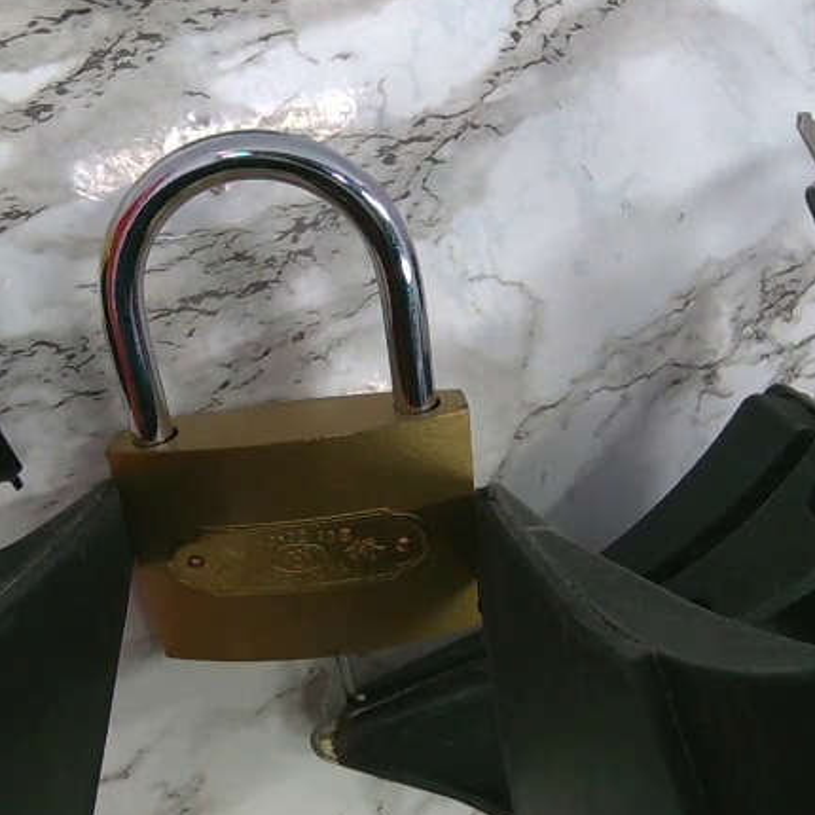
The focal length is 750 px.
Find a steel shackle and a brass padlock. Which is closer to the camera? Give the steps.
Steel shackle: at (211, 162), depth ≈ 11.3 cm
Brass padlock: at (304, 527), depth ≈ 13.7 cm
Comparison: 11.3 < 13.7
Answer: steel shackle
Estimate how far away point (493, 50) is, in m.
0.17
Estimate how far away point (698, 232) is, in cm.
20.9
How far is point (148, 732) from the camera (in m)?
0.16
